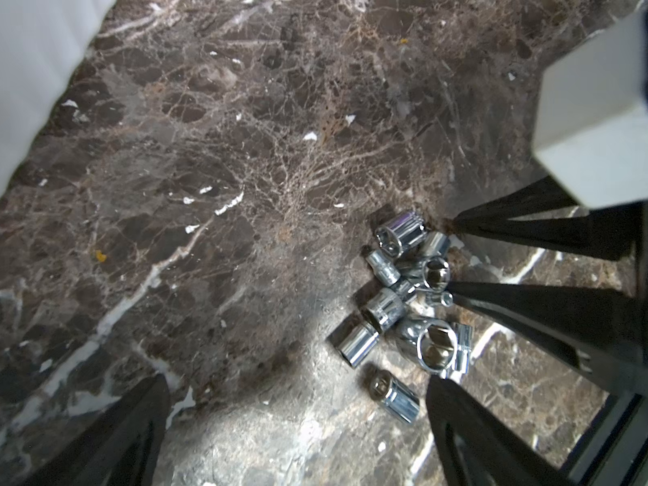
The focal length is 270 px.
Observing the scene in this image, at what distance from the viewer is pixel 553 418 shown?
20.2cm

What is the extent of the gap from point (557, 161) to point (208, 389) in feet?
0.479

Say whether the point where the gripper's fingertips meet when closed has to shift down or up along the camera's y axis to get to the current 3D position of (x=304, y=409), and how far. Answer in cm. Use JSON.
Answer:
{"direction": "down", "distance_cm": 3.0}

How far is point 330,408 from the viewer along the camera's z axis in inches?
5.68

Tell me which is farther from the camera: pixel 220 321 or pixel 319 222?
pixel 319 222

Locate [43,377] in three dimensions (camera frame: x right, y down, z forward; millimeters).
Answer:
(-112, 51, 101)

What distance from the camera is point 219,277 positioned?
129mm

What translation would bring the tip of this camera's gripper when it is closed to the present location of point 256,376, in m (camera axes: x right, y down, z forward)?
(-0.025, 0.013, 0.036)

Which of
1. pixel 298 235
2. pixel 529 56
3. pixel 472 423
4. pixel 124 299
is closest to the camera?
pixel 472 423

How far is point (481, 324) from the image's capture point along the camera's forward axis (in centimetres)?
18.7

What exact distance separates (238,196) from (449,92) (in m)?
0.163

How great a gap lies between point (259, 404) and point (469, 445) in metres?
0.090

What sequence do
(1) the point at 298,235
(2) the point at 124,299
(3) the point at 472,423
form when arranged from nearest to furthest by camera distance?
(3) the point at 472,423, (2) the point at 124,299, (1) the point at 298,235

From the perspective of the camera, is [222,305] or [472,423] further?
[222,305]

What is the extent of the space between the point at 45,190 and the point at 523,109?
0.305 m

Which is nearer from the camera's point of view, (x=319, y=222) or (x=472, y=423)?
(x=472, y=423)

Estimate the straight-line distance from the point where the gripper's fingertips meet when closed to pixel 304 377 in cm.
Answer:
4.7

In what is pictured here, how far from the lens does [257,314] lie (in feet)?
0.441

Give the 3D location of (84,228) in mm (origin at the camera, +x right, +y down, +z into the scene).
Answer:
(-104, -6, 110)

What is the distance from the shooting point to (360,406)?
15.1 centimetres

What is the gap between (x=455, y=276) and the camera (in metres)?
0.183

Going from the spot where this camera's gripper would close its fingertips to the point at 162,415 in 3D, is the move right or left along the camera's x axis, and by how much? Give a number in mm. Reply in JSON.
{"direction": "left", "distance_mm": 46}

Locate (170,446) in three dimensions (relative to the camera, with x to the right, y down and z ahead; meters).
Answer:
(-0.067, 0.083, 0.116)

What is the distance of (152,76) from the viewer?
125 millimetres

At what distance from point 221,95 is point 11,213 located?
102 millimetres

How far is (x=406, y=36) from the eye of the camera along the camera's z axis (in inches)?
7.33

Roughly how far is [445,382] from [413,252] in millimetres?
86
